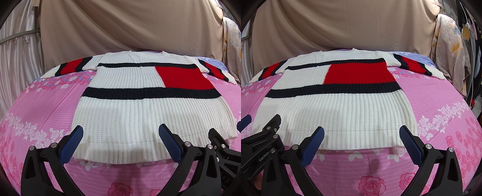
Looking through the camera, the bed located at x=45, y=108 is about 21 cm away.
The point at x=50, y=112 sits 20 cm from the camera.
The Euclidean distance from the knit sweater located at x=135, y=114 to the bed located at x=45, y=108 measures 26 cm.
